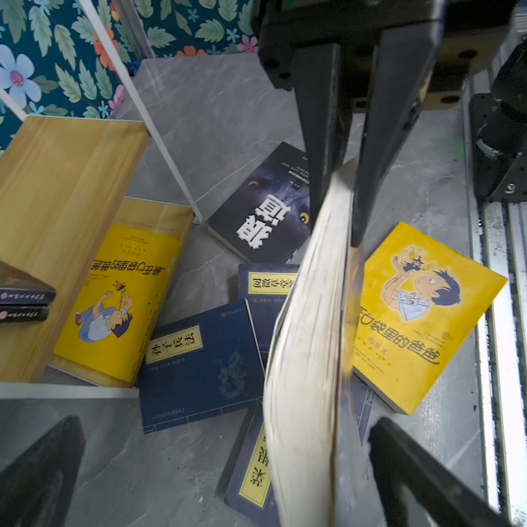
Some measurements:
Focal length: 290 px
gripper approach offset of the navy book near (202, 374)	23.7 cm
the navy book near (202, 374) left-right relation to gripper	Left
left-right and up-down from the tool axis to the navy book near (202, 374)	3.9 cm left; 22.1 cm down
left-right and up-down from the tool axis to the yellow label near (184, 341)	6.7 cm left; 19.9 cm down
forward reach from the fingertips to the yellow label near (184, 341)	27.5 cm
